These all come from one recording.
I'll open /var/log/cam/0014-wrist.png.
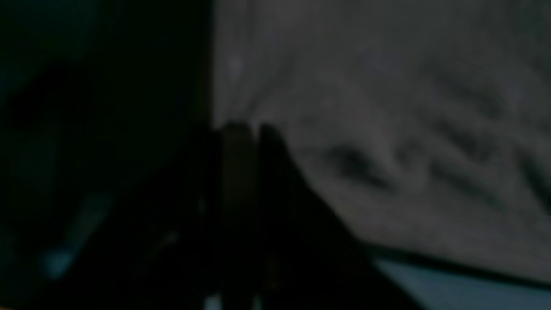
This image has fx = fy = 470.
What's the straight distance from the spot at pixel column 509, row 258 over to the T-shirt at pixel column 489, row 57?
They're about 7.4 cm apart.
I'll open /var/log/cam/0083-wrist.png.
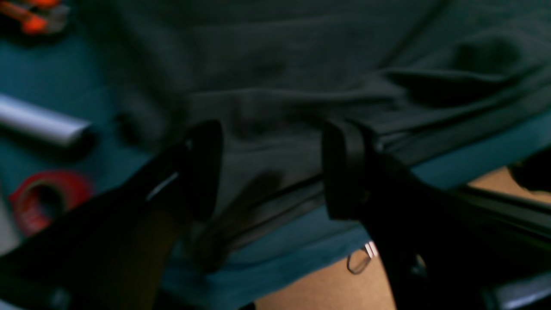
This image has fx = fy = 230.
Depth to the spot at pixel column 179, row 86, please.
About 17.9 cm.
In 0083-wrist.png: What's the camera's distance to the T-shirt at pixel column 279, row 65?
It's roughly 18.0 cm from the lens.
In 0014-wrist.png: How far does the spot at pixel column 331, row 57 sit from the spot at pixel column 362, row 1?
Roughly 2.1 cm in a straight line.
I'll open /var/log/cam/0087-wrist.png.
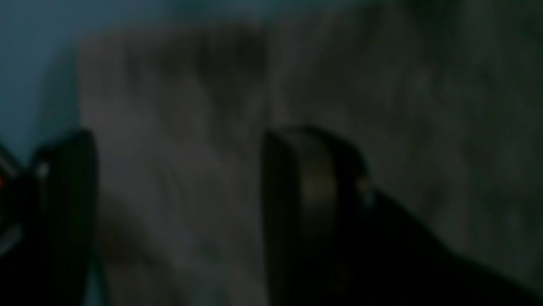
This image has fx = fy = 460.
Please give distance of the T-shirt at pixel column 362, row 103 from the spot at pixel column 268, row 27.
Best guess: 4.3 cm.
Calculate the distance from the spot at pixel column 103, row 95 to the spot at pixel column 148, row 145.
~2.6 cm
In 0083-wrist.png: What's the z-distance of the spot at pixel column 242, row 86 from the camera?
Depth: 18.1 cm.
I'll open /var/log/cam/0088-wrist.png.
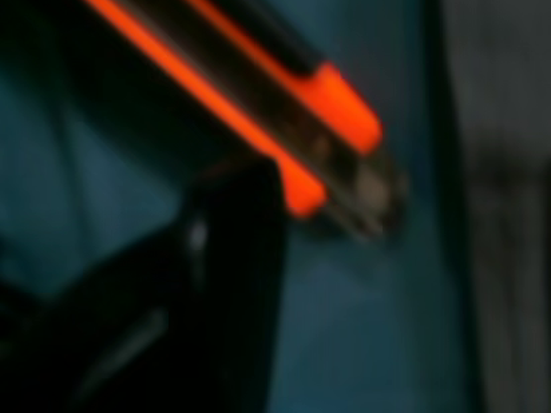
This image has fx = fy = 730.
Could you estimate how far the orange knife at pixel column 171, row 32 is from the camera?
Looks like 16.9 cm.
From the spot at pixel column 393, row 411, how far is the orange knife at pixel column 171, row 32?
The distance is about 11.0 cm.
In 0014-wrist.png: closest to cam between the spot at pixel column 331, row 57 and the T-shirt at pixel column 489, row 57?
The spot at pixel column 331, row 57 is nearer the lens.
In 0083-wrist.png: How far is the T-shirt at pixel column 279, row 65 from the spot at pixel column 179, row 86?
Roughly 7.9 cm in a straight line.
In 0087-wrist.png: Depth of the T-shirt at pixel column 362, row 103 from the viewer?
Depth: 16.9 cm.
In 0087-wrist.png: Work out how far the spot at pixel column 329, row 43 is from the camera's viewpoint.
Looks like 17.1 cm.
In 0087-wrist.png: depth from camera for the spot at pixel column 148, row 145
Roughly 16.7 cm from the viewpoint.
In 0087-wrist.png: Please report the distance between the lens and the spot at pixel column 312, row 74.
I'd say 16.9 cm.
